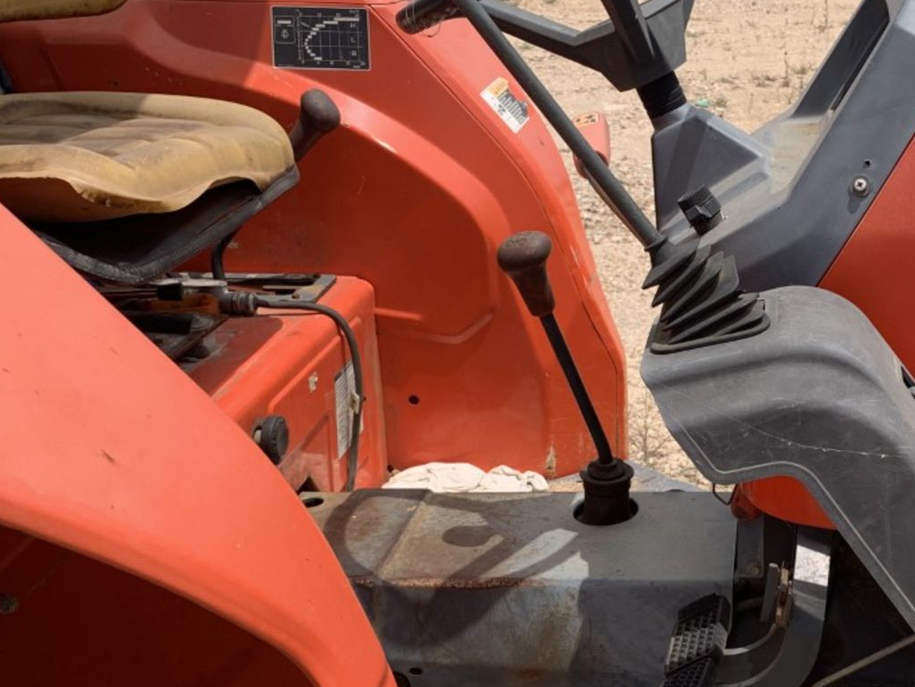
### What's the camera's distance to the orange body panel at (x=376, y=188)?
The camera is 232.8 centimetres from the orange body panel at (x=376, y=188).

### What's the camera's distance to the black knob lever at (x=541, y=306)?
The camera is 193.6 centimetres from the black knob lever at (x=541, y=306).

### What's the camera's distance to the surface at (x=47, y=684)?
The camera is 159.5 centimetres from the surface at (x=47, y=684).

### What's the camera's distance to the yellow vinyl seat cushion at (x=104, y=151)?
The camera is 192.6 centimetres from the yellow vinyl seat cushion at (x=104, y=151).

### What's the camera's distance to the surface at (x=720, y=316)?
The camera is 160.5 centimetres from the surface at (x=720, y=316).

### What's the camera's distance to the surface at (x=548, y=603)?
The camera is 187.4 centimetres from the surface at (x=548, y=603).

